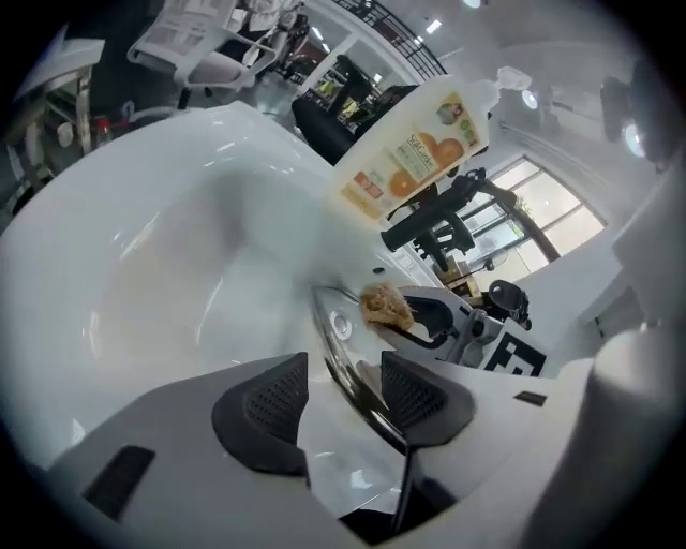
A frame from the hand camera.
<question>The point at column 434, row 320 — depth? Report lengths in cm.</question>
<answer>18.8 cm</answer>
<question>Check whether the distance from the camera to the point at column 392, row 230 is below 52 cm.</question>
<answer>yep</answer>
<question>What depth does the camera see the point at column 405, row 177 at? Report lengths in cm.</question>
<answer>17.3 cm</answer>
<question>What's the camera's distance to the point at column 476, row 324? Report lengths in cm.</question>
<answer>14.0 cm</answer>
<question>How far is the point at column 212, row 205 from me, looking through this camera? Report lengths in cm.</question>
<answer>12.6 cm</answer>
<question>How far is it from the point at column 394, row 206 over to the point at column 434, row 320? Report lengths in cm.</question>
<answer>16.1 cm</answer>
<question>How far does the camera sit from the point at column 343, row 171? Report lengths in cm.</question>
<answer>18.1 cm</answer>
